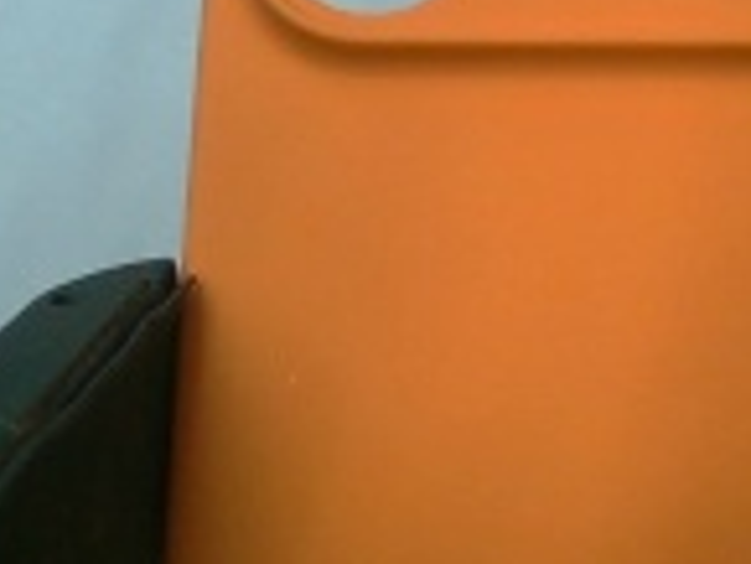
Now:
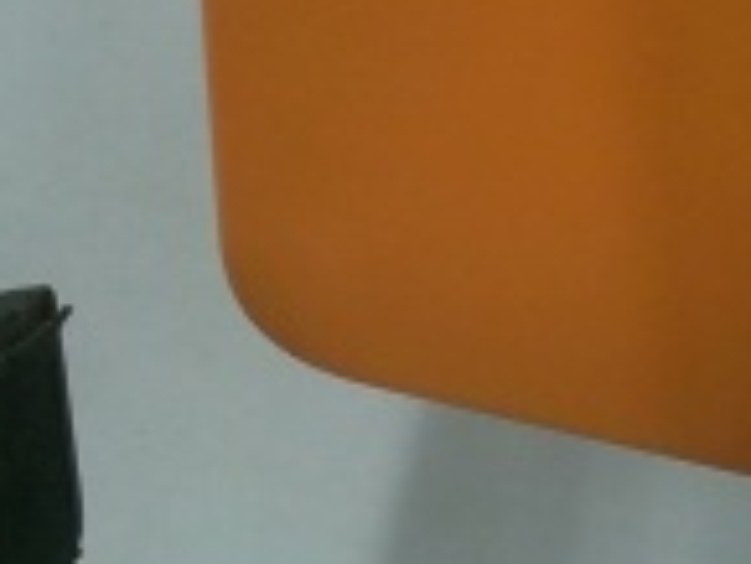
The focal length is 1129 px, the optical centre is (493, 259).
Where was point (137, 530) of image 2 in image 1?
hidden
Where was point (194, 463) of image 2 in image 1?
hidden
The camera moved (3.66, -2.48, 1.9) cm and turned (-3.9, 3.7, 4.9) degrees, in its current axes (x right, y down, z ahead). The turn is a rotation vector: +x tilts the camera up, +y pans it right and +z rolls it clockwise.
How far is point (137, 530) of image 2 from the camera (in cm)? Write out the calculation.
In image 1: hidden, so can't triangulate
Depth by eye: about 17.0 cm
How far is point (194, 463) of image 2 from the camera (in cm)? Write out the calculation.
In image 1: hidden, so can't triangulate
Depth by eye: about 17.3 cm
